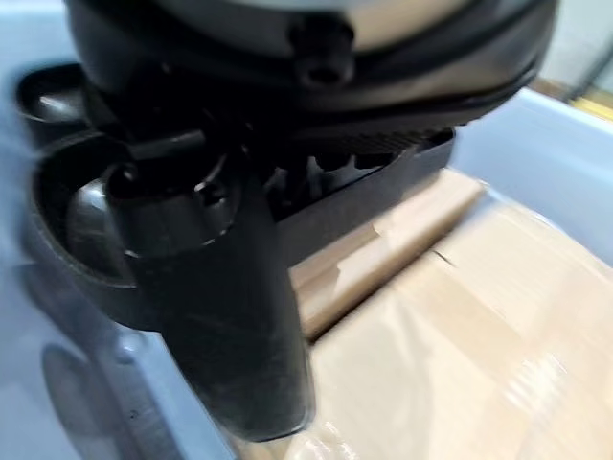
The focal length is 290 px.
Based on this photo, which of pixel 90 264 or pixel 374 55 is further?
pixel 90 264

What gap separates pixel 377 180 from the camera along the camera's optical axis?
3.62 inches

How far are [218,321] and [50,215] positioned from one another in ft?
0.22

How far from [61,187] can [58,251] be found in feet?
0.08

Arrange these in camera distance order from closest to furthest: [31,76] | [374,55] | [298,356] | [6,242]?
[374,55] < [298,356] < [31,76] < [6,242]

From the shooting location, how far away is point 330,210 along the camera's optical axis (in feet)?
0.29

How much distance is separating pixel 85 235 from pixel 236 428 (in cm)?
7.3

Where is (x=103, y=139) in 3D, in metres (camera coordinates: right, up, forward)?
(-0.070, 0.034, 0.099)

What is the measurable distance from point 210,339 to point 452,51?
0.07 metres

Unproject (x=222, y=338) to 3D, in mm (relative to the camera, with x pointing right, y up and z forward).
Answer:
(-19, -22, 63)

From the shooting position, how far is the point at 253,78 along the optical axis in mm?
50

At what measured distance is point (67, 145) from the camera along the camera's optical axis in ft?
0.31

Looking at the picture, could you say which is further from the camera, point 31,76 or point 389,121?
point 31,76

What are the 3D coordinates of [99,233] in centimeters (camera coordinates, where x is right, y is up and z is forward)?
(-6.3, 0.2, 8.7)

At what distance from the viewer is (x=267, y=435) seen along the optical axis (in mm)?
88

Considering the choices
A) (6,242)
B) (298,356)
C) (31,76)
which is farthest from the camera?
(6,242)

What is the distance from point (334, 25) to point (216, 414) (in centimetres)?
9.3

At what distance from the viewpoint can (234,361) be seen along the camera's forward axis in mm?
68

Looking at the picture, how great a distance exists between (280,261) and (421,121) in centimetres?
4.1

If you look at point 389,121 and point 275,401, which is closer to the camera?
point 389,121

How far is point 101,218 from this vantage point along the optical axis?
0.09 meters

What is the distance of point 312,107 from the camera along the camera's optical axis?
0.179ft

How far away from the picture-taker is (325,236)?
0.312 ft
